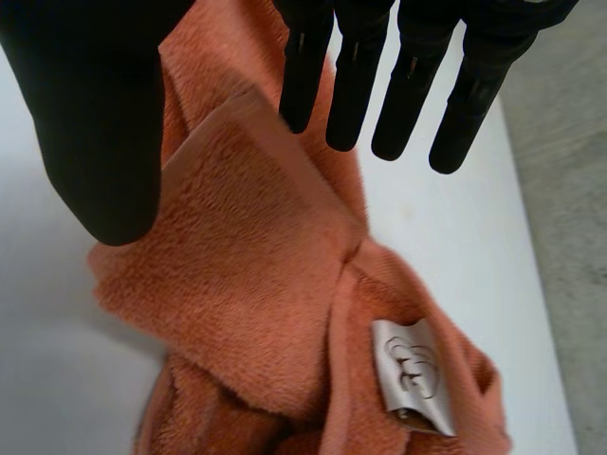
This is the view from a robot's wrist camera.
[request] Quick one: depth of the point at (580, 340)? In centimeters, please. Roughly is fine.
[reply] 49
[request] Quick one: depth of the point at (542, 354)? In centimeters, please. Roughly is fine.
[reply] 47
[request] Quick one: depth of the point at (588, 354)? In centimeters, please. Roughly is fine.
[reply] 48
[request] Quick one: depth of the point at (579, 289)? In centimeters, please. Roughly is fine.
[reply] 51
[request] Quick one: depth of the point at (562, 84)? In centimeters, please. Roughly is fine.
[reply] 57
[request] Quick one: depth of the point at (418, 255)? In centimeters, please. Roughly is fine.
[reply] 33
